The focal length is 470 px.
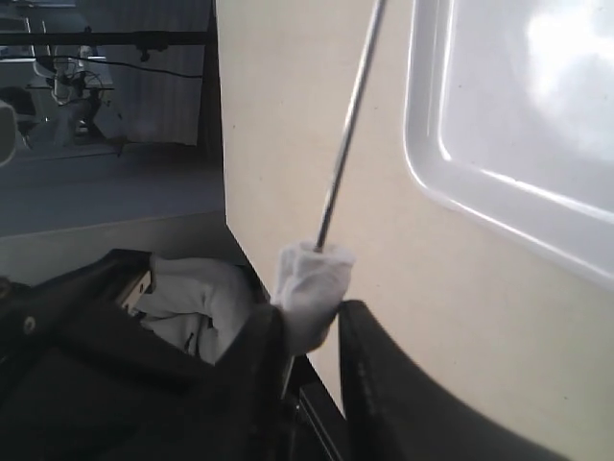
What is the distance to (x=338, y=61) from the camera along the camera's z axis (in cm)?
32.5

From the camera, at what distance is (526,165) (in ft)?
0.581

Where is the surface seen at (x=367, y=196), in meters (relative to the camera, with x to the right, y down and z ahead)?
(0.040, -0.009, 0.304)

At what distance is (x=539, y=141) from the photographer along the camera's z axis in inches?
6.70

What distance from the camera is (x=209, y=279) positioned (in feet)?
3.932

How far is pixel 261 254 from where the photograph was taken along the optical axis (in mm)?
581

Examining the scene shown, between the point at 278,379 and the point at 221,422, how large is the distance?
37mm

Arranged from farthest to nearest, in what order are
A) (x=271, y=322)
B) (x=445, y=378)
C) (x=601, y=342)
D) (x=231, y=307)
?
(x=231, y=307) → (x=445, y=378) → (x=601, y=342) → (x=271, y=322)

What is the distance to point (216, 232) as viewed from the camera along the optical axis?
1.488 meters

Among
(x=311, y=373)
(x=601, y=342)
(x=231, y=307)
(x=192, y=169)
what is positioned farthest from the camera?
(x=192, y=169)

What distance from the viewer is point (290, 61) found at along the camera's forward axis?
1.364 feet

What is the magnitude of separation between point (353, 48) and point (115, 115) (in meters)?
1.948

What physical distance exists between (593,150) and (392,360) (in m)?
0.109

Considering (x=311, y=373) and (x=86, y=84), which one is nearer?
(x=311, y=373)

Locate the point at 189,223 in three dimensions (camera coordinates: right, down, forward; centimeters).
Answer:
(-36.2, 4.0, 147.3)

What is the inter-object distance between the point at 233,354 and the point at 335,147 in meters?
0.266

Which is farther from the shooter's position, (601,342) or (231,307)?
(231,307)

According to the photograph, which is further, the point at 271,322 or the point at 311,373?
the point at 311,373

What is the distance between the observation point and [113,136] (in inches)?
81.62

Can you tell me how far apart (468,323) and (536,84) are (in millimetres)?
111

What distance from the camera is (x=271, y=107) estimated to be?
48.2cm

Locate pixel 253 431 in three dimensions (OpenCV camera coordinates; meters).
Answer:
(-0.007, 0.032, 0.068)

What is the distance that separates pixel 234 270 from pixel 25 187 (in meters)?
1.076
